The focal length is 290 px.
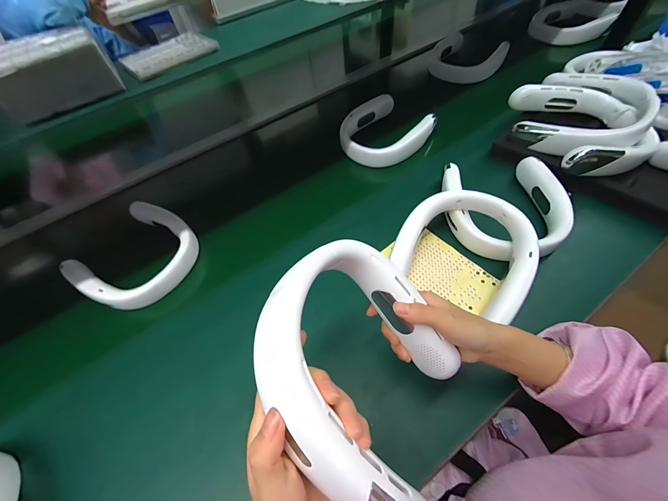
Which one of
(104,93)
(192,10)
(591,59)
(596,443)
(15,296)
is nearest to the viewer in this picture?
(596,443)

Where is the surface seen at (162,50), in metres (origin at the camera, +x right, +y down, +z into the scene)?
(-0.676, -0.790, 1.128)

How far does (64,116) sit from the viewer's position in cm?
96.5

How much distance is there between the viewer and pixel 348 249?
0.259 metres

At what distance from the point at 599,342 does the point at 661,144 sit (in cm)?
42.9

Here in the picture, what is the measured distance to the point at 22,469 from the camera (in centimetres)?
34.7

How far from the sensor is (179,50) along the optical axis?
110.9 centimetres

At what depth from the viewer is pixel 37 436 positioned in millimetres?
379

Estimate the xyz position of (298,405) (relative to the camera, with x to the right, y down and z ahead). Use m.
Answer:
(-0.021, 0.094, 0.174)

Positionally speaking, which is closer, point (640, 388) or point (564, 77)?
point (640, 388)

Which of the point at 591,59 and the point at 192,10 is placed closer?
the point at 591,59

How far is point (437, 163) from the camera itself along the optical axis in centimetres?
68.2

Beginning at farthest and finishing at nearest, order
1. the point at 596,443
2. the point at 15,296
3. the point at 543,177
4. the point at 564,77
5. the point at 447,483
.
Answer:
the point at 15,296 > the point at 564,77 > the point at 543,177 > the point at 447,483 > the point at 596,443

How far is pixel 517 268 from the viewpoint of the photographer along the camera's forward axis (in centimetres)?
38.3

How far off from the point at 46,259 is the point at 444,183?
5.350 ft

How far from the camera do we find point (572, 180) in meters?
0.540

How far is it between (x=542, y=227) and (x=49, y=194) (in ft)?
5.779

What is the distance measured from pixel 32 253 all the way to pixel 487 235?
1.676 meters

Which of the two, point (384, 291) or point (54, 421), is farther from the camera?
point (54, 421)

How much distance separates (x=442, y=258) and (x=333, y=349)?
233 mm

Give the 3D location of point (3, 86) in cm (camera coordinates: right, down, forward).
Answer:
(-94.4, -46.9, 81.8)

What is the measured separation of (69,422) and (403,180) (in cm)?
67.8

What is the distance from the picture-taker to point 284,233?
0.569 m
